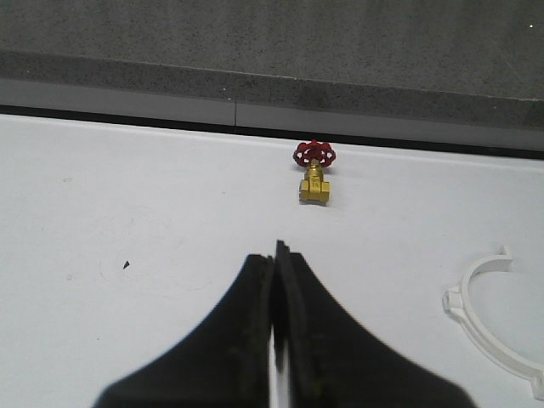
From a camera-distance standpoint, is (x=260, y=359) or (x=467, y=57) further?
(x=467, y=57)

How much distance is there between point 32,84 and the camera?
54.7cm

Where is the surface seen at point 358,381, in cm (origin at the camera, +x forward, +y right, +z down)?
(6.2, 1.3, 2.9)

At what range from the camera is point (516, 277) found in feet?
1.42

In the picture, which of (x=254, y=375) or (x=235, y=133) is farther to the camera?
(x=235, y=133)

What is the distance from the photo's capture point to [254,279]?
104 mm

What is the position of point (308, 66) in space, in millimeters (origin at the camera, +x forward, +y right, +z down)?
(534, 46, -151)

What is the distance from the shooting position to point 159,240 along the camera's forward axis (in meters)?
0.44

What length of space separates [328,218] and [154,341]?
8.81 inches

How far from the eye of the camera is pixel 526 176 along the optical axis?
1.803 feet

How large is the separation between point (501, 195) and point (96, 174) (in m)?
0.49

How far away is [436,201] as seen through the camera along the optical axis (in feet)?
1.66

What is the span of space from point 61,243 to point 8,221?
69 millimetres

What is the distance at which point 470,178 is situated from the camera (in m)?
0.54

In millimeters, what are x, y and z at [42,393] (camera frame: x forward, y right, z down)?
(320, -176, 159)

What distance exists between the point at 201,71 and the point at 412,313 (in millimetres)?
359

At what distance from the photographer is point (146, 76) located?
523 mm

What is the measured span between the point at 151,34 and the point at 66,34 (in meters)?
0.11

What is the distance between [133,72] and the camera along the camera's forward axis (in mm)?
521

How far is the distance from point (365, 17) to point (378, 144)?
0.20 metres

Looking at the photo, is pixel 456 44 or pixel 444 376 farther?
pixel 456 44

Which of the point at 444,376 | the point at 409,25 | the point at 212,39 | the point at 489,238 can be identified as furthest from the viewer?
the point at 409,25

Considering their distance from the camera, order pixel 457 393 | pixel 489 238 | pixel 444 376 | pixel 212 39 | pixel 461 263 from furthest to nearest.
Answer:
pixel 212 39 → pixel 489 238 → pixel 461 263 → pixel 444 376 → pixel 457 393
